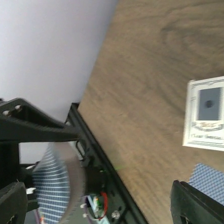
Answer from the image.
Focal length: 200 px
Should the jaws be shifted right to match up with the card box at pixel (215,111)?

Yes.

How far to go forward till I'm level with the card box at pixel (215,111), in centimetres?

14.9 centimetres.

